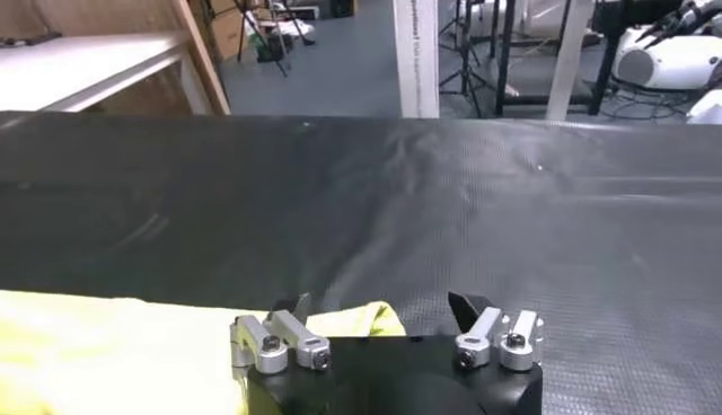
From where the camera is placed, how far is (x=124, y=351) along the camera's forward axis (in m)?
0.24

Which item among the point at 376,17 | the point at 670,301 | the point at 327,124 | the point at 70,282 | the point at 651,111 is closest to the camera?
the point at 670,301

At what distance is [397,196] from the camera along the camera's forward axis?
0.35m

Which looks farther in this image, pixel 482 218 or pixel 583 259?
pixel 482 218

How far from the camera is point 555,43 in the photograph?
2.90 meters

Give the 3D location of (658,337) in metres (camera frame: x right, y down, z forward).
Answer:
(0.176, 0.073, 0.219)

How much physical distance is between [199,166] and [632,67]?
8.469ft

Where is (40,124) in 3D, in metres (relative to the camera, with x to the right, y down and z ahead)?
(-0.533, -0.148, 0.608)

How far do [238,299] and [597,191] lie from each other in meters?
0.31

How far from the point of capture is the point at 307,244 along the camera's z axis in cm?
31.7

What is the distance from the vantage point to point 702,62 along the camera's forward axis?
195.1 centimetres

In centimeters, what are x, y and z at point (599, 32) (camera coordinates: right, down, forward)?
(194.2, -149.1, 301.6)

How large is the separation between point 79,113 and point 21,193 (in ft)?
0.82

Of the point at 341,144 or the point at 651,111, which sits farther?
the point at 651,111

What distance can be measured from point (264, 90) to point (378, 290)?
117.81 inches

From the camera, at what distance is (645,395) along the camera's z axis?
196 mm

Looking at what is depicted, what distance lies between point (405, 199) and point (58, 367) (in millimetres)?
282

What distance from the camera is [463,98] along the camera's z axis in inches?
90.86

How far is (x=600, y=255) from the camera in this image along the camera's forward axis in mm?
270

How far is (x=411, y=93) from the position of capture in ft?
3.56

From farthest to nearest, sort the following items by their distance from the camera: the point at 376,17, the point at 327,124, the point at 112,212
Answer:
the point at 376,17 > the point at 327,124 > the point at 112,212

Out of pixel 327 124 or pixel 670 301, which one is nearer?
pixel 670 301

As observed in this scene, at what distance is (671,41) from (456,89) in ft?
3.86
